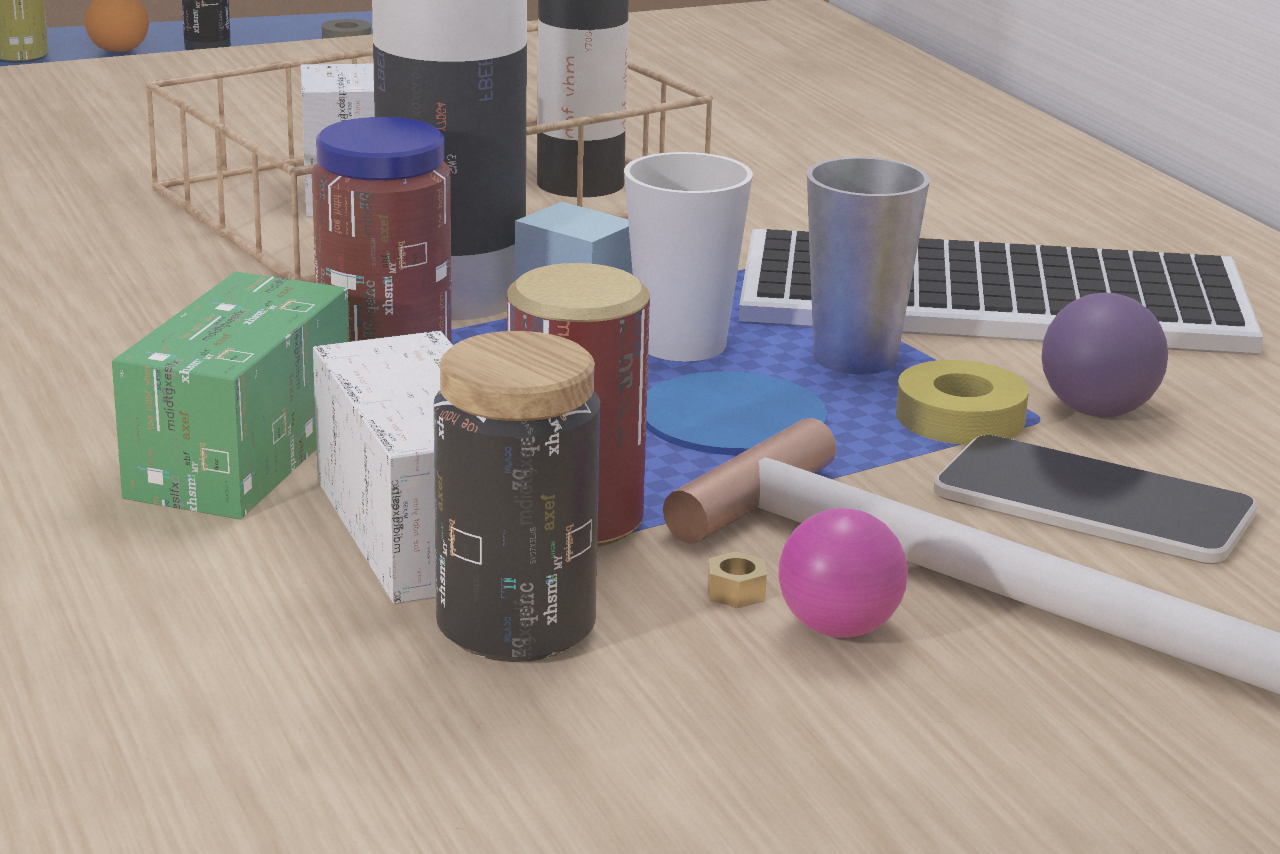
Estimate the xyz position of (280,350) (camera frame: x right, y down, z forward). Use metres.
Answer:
(-0.175, -0.037, 1.122)

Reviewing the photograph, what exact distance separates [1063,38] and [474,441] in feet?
3.12

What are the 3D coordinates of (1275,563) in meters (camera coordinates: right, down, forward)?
(0.302, 0.065, 1.096)

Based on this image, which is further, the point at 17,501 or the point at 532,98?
the point at 532,98

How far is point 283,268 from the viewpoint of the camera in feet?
4.60

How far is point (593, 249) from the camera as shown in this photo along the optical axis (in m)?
1.30

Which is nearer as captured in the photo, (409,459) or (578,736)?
(578,736)

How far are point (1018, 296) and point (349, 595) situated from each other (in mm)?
498

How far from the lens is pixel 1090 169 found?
5.373 feet

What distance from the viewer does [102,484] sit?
1.14 m

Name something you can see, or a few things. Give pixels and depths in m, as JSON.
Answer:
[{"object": "jar", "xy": [516, 495], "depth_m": 0.955}, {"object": "nut", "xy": [737, 579], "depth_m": 1.039}]

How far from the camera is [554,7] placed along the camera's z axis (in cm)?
150.6

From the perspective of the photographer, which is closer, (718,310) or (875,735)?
(875,735)

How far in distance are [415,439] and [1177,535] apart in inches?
14.47

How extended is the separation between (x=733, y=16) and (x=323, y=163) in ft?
2.79

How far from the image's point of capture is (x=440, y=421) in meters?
0.96

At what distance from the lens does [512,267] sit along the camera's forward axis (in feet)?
4.45

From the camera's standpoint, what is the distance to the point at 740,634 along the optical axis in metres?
1.02
